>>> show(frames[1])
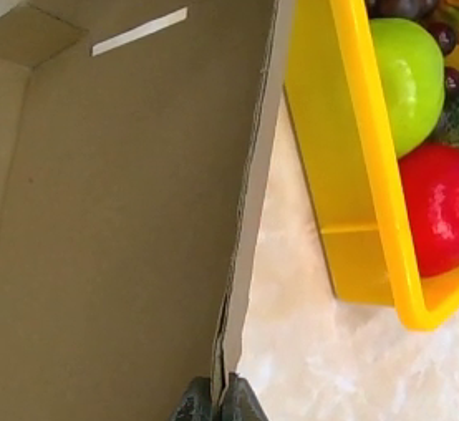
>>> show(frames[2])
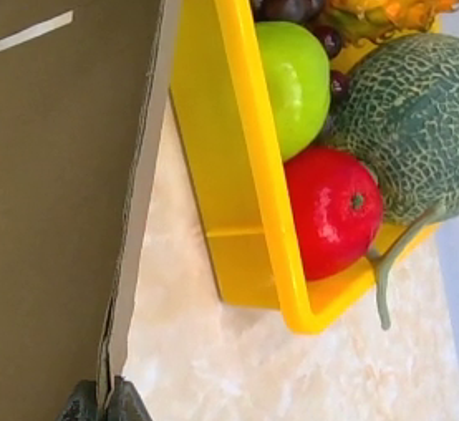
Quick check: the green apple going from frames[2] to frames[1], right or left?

Right.

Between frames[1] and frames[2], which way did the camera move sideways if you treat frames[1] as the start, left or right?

Right.

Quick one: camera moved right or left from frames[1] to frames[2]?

Right.

